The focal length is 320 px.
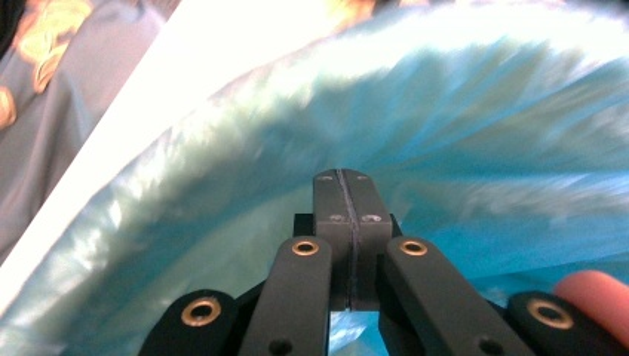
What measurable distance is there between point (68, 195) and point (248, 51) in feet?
0.56

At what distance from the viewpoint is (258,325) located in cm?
5.1

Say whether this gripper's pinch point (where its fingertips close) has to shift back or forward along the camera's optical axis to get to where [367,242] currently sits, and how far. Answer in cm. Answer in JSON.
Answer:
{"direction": "back", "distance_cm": 3.0}

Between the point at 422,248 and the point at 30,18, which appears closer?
the point at 422,248

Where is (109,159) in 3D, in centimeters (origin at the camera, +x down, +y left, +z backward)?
(-1.3, 14.6, -22.9)

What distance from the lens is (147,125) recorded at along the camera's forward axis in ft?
0.79

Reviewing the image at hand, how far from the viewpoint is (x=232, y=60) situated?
263mm

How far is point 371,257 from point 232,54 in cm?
23.2

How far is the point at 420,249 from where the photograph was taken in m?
0.07

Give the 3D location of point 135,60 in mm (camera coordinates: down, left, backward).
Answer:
(-114, 172, -310)

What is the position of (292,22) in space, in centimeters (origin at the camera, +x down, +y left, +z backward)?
(-13.5, 1.8, -28.1)

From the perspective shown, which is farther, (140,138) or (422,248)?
(140,138)

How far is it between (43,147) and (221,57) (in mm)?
177

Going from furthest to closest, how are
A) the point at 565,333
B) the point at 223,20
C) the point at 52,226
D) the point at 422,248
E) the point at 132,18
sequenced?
the point at 132,18 > the point at 223,20 > the point at 52,226 > the point at 422,248 > the point at 565,333

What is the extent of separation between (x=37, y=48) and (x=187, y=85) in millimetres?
151

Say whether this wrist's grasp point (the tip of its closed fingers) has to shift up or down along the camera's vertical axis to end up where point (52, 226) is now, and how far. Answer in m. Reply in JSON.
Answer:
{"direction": "down", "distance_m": 0.026}

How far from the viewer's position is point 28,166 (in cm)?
27.3

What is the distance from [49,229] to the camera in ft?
0.70

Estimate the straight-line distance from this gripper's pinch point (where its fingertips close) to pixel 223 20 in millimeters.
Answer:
224

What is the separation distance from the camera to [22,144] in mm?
271

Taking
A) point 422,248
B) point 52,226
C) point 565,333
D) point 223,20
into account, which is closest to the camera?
point 565,333

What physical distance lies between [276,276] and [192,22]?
261mm

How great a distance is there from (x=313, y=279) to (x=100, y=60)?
1.097 ft

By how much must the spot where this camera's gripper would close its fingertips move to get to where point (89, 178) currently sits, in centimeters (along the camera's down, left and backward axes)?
(-0.6, 16.6, -11.2)

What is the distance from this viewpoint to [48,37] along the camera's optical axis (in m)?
0.29

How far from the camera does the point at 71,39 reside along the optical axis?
0.29m

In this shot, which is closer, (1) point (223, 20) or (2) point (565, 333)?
(2) point (565, 333)
